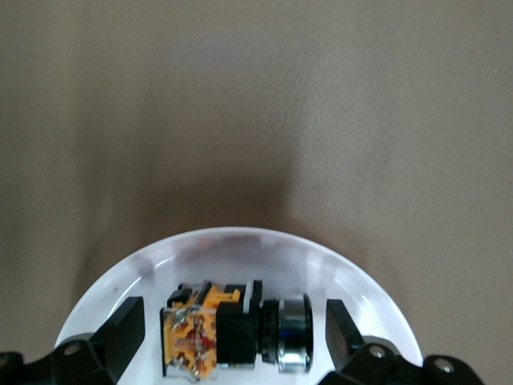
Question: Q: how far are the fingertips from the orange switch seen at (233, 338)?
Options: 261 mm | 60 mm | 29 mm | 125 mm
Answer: 29 mm

